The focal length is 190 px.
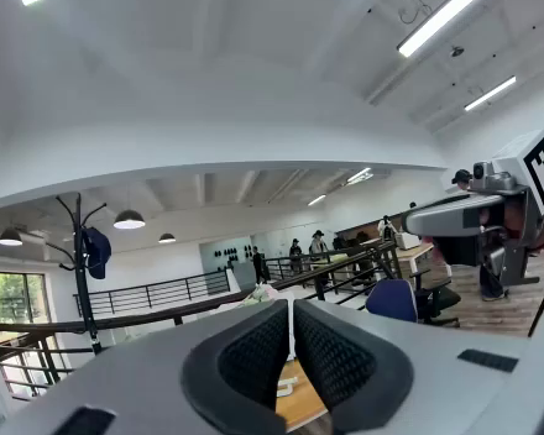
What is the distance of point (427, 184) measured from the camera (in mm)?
4341

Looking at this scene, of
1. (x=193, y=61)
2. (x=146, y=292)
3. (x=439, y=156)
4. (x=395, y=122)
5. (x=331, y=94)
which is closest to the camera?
(x=193, y=61)

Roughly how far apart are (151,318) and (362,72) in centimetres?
422.6

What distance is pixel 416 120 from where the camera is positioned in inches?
138.26

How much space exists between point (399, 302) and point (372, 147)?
93.62 inches

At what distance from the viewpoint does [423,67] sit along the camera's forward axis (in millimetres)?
2068

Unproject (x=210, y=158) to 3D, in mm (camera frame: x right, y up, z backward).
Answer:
(-572, 538, -1654)

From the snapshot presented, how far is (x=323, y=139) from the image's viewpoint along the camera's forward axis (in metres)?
2.232

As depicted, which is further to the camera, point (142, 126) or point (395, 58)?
point (395, 58)

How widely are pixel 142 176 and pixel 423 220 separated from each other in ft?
6.391

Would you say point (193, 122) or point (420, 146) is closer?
point (193, 122)

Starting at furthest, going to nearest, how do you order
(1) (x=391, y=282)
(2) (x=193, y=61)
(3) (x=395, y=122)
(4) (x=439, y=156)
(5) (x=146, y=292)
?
(5) (x=146, y=292) > (4) (x=439, y=156) > (3) (x=395, y=122) > (2) (x=193, y=61) > (1) (x=391, y=282)

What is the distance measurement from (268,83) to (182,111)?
1224 millimetres

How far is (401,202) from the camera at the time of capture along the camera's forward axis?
16.600ft

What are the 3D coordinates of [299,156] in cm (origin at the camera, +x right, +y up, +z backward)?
(30.8, 69.5, -202.0)

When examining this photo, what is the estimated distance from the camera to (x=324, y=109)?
7.875ft

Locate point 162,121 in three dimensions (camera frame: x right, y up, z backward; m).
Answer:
(-1.091, 0.921, -1.587)

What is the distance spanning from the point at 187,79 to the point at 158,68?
402 mm

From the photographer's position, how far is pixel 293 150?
2013 mm

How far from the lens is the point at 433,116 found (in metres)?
3.291

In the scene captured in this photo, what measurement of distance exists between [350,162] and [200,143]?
184.8cm

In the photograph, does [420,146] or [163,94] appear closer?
[163,94]

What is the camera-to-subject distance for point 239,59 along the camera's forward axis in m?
2.073
